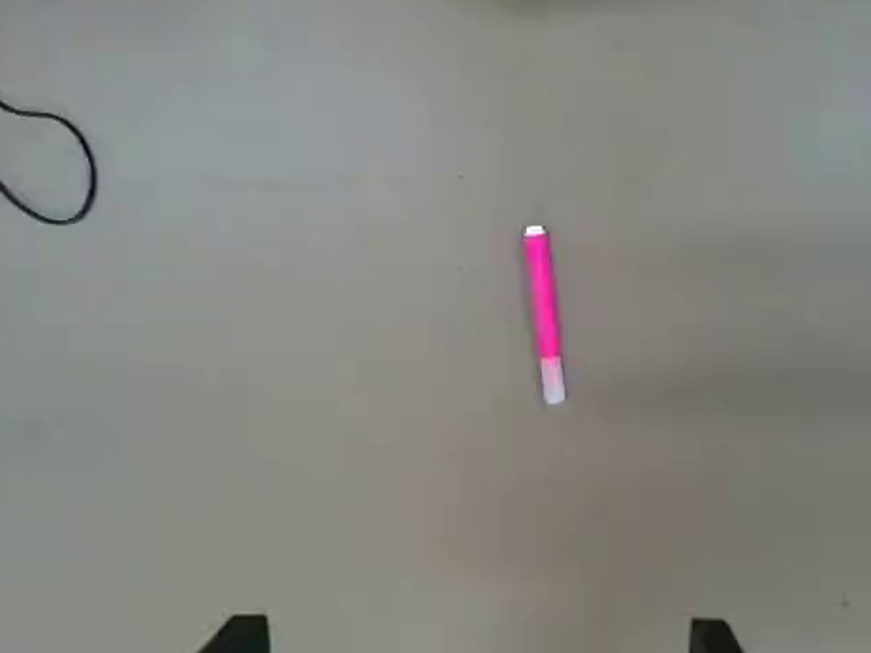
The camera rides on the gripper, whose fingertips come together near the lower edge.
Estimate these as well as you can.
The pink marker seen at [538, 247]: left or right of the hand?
right
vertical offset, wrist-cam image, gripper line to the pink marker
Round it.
up by 0.11 meters
